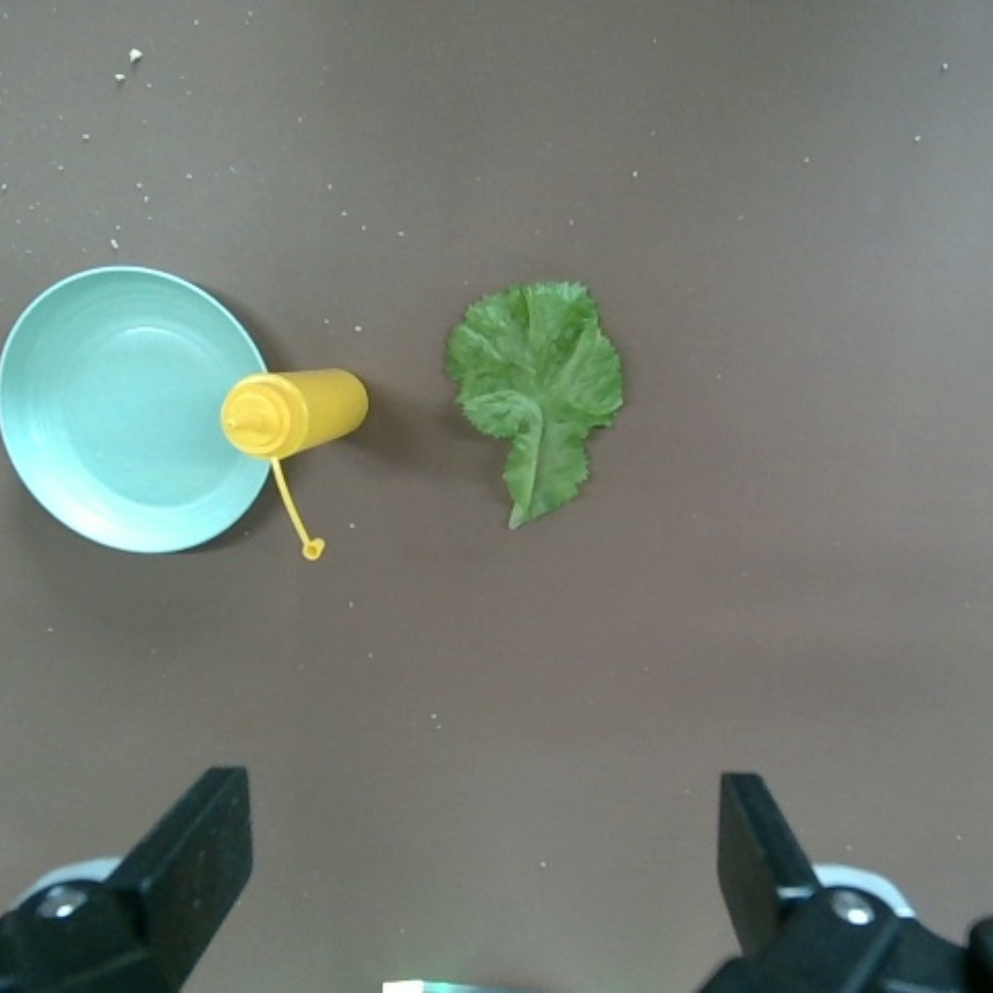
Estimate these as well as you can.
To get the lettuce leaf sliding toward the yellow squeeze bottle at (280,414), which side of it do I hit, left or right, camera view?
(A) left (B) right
B
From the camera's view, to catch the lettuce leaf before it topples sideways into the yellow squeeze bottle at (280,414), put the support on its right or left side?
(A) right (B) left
B
